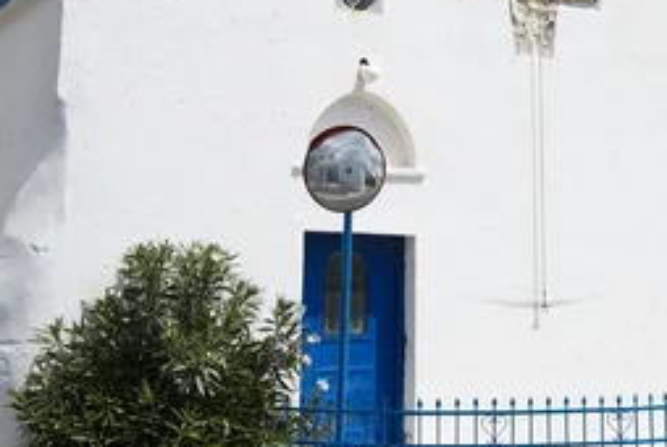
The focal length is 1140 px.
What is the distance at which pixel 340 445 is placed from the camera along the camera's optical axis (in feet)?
26.8

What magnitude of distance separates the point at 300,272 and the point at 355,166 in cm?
130

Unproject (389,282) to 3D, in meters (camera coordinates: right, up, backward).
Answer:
(0.51, -0.52, -10.23)

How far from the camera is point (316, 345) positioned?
994cm

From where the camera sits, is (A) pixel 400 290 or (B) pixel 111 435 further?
(A) pixel 400 290

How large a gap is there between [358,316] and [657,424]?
3.13 meters

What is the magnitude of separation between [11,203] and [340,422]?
2.92m

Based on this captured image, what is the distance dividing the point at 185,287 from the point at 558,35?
4.69m

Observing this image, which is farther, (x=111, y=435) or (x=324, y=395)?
(x=324, y=395)

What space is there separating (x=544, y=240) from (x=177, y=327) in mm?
4038

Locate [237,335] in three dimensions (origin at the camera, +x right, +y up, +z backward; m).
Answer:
(-0.65, -0.77, -8.23)

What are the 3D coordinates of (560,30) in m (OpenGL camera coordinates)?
(2.22, 1.88, -10.88)

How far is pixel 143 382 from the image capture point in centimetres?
787

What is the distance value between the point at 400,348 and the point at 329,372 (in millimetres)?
705

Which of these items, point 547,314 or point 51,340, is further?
point 547,314

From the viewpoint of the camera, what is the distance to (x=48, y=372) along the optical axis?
26.9 ft

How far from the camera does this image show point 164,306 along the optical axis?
8.21m

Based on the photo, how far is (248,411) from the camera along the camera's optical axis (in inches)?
315

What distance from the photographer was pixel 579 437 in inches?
412

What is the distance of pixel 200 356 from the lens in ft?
25.6

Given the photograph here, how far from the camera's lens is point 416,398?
10054mm
